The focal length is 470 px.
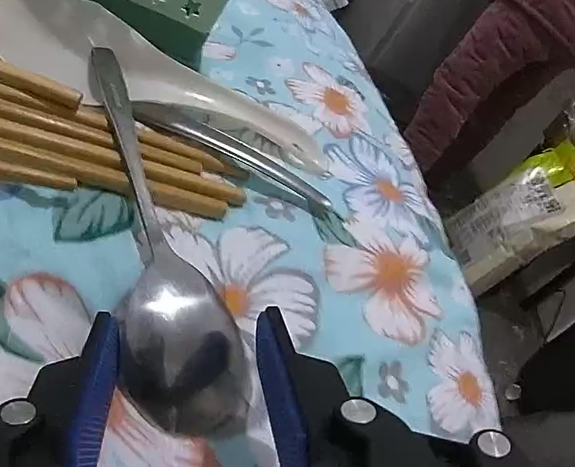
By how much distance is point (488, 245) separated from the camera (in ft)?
4.088

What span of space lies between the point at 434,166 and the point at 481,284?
0.391 meters

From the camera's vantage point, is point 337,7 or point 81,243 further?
point 337,7

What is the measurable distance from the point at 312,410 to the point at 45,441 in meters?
0.051

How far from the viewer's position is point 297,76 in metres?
0.273

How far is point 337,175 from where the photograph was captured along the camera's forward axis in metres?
0.233

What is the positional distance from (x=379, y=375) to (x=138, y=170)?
0.371 feet

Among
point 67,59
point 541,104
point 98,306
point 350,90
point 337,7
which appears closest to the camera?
point 98,306

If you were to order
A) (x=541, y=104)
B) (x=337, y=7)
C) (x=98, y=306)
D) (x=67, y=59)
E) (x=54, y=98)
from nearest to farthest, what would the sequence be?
1. (x=98, y=306)
2. (x=54, y=98)
3. (x=67, y=59)
4. (x=541, y=104)
5. (x=337, y=7)

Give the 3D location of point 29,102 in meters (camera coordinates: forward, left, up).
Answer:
(0.141, 0.089, 0.047)

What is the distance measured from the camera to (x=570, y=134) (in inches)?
49.39

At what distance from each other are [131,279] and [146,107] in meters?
0.084

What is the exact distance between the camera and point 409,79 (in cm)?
190.5

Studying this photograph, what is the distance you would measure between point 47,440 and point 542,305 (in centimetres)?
178.1

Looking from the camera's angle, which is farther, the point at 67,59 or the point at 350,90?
the point at 350,90

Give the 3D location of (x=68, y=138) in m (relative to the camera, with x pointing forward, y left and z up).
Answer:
(0.145, 0.074, 0.033)

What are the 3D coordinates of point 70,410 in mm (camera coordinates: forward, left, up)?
(76, 39, -34)

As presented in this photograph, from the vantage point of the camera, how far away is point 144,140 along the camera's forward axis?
0.169 metres

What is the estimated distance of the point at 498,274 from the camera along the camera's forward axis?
125.9 cm

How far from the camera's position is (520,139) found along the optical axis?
1.661m

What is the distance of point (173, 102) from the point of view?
185 mm

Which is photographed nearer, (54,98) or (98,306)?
(98,306)

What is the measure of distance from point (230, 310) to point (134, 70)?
12.0 centimetres
